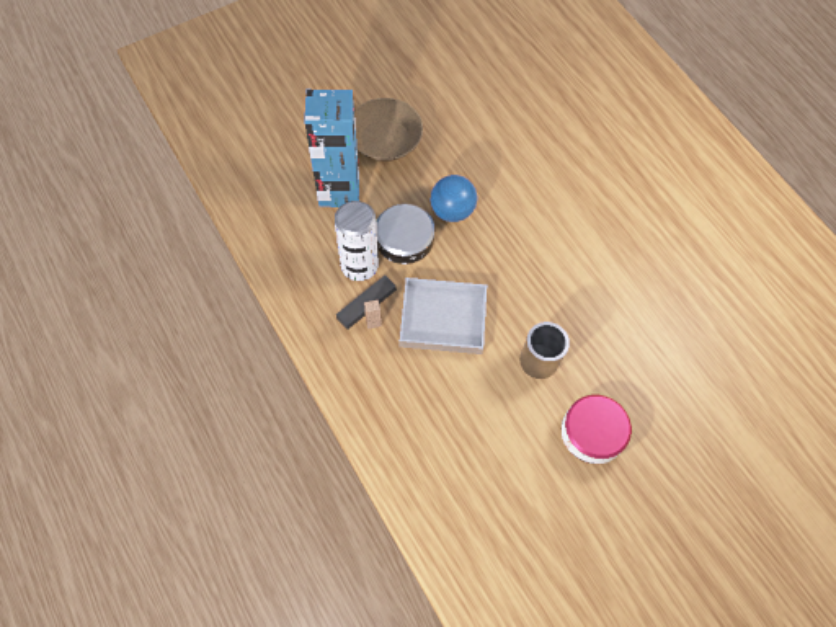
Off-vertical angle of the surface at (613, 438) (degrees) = 90
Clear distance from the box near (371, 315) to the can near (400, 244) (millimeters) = 86
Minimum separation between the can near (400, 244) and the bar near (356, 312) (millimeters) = 28
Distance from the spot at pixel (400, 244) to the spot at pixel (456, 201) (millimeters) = 98
